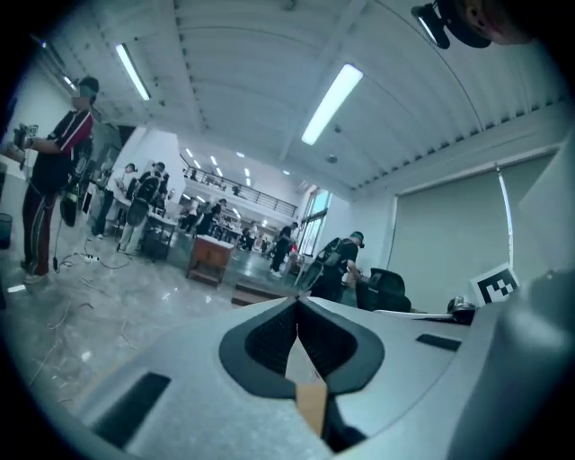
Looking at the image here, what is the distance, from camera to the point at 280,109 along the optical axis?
160.1 centimetres

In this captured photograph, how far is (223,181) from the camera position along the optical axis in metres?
4.782

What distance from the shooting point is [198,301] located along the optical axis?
57.69 inches

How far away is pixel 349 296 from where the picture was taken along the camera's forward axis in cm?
169.4

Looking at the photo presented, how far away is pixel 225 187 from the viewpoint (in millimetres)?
4685

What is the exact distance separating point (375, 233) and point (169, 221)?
3843 millimetres

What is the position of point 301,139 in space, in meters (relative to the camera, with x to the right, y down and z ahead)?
(0.182, -1.614, 2.143)

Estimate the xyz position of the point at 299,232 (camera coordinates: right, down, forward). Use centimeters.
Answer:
(31.7, 6.0, 502.3)

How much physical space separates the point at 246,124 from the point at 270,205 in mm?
3142

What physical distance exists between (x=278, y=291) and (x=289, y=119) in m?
2.973

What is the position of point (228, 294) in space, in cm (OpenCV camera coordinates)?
(-104.2, 106.4, 203.5)

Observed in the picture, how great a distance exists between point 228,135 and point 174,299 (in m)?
3.114

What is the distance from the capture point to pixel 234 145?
2.495 m

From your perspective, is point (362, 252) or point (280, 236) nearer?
point (362, 252)

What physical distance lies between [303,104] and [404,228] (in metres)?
2.443

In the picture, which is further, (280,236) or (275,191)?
(275,191)

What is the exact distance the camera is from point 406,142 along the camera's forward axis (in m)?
1.395

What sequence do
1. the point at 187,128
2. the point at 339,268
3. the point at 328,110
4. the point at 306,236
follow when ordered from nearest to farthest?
the point at 328,110 < the point at 339,268 < the point at 187,128 < the point at 306,236

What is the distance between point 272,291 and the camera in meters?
2.364

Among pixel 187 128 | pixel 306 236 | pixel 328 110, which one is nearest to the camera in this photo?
pixel 328 110

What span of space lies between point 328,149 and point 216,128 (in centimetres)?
233.7

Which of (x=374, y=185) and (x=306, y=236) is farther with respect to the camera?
(x=306, y=236)

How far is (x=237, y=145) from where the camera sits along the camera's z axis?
8.218 feet
